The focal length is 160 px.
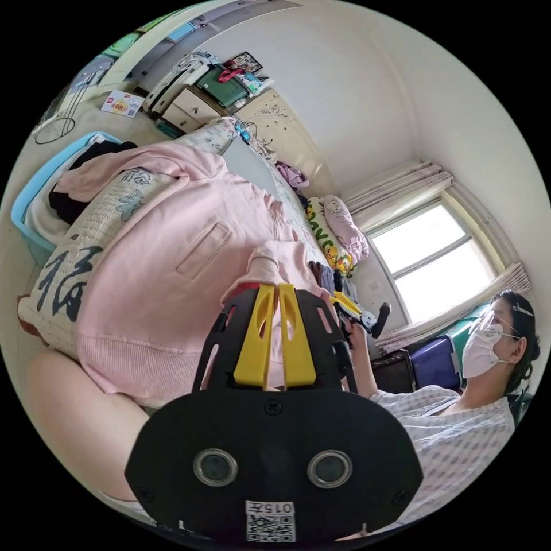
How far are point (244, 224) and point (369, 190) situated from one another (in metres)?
2.59

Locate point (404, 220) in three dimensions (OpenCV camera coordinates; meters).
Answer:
(1.998, -0.960, 1.950)

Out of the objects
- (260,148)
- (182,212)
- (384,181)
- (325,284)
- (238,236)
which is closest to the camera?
(182,212)

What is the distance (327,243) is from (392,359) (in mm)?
1226

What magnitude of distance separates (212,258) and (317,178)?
2592 millimetres

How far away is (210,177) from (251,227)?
193 millimetres

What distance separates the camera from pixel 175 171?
28.5cm

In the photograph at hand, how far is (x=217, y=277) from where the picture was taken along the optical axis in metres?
0.26

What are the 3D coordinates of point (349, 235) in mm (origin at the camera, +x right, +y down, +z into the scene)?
(737, -474, 1516)

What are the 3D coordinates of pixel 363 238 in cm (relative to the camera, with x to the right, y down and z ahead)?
(90.4, -45.4, 153.6)

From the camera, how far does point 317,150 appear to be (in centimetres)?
185.3

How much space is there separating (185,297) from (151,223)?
0.428 feet

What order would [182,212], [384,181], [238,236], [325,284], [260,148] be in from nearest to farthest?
[182,212], [238,236], [325,284], [260,148], [384,181]

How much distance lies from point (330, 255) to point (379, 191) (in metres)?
1.56

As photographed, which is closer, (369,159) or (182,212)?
(182,212)

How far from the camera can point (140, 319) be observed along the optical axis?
0.457 ft

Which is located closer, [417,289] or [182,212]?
[182,212]

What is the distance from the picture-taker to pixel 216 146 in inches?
23.46

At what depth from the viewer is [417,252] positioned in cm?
175.1

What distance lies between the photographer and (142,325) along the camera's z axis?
13.9 centimetres

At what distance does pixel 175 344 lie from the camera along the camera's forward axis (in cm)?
16.1

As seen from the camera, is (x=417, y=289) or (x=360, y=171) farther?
(x=360, y=171)

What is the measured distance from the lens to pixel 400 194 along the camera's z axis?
69.31 inches
